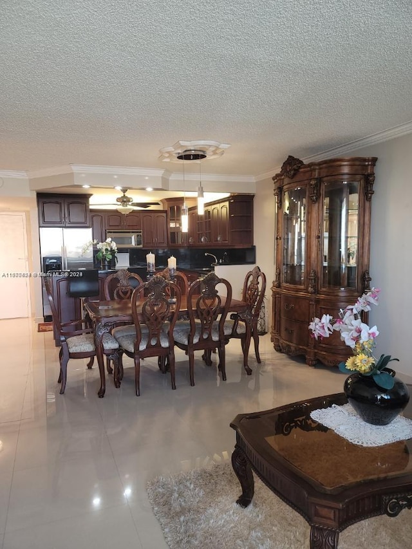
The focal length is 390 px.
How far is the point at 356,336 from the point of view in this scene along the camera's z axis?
185cm

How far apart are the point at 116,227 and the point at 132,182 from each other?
10.9ft

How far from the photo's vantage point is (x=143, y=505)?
2.07 metres

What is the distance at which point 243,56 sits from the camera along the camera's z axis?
2213 millimetres

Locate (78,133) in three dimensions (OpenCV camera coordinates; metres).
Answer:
(-1.22, -1.35, 3.72)

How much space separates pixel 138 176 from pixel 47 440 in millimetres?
3732

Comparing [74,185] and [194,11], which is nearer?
[194,11]

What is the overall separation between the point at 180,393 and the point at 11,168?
3.94 metres

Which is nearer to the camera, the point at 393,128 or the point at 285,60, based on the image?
the point at 285,60

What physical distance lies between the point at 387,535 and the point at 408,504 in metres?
0.47

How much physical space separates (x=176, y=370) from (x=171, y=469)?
77.4 inches

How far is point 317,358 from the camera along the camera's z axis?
4387 mm

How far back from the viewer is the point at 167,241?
8.75m

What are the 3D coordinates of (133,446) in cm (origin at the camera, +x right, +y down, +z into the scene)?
(-50, 119, 268)

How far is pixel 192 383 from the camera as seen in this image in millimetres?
3840

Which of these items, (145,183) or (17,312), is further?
(17,312)

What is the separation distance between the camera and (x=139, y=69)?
2.35 metres

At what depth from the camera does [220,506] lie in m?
2.02

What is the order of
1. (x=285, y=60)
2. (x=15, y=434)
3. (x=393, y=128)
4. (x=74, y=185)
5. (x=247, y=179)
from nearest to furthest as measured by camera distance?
(x=285, y=60)
(x=15, y=434)
(x=393, y=128)
(x=74, y=185)
(x=247, y=179)

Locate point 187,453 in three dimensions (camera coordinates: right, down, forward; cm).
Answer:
(-12, 119, 258)

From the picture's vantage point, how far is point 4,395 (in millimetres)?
3670

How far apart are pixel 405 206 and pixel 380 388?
2.57m

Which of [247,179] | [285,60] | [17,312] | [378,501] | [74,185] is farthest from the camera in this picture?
[17,312]
